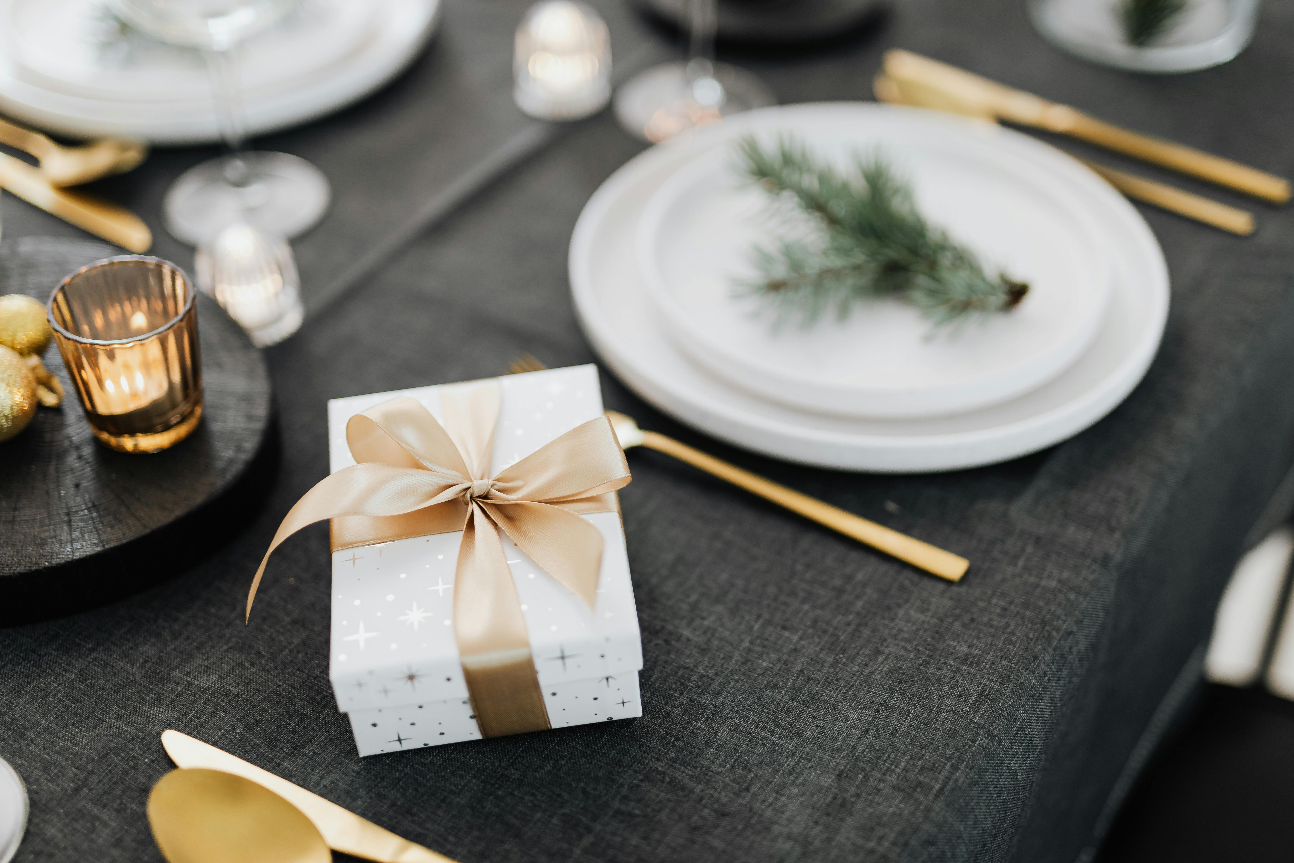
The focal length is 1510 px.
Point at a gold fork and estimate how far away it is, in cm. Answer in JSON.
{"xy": [783, 493], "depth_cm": 61.2}
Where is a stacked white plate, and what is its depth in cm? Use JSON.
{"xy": [880, 347], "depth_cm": 65.0}
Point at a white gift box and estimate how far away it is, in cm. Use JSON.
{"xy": [421, 598], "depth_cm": 52.0}
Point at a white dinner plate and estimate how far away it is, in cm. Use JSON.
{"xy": [828, 435], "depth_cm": 60.3}
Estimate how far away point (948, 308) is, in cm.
64.6
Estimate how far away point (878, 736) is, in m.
0.538
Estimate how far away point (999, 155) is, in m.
0.719
